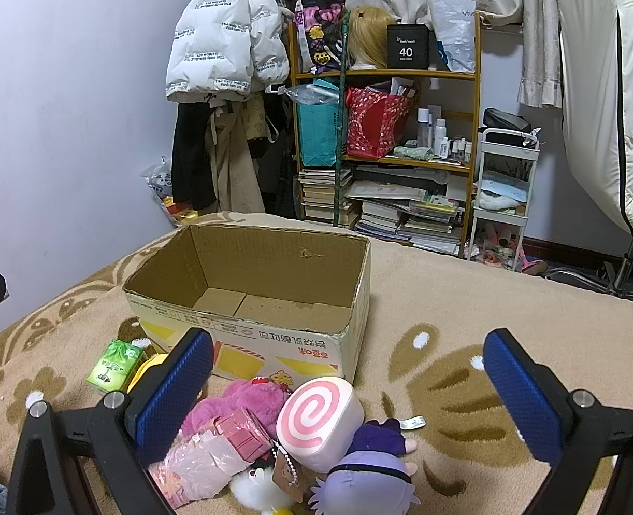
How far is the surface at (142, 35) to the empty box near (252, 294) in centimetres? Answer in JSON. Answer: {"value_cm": 133}
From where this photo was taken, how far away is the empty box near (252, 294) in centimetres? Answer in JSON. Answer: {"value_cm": 44}
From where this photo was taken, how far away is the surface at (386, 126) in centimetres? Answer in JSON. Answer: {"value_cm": 103}
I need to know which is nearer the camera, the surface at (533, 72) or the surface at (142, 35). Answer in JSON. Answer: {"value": "surface at (533, 72)"}
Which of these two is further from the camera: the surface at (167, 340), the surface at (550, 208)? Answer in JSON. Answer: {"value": "surface at (550, 208)"}
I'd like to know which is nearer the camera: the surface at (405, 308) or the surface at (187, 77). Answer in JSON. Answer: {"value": "surface at (405, 308)"}
